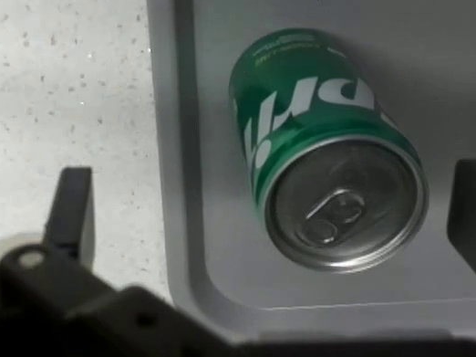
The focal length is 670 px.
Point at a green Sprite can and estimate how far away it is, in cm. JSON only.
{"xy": [334, 166], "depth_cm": 21.4}
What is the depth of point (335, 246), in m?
0.228
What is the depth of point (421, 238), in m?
0.352
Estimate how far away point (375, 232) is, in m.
0.226
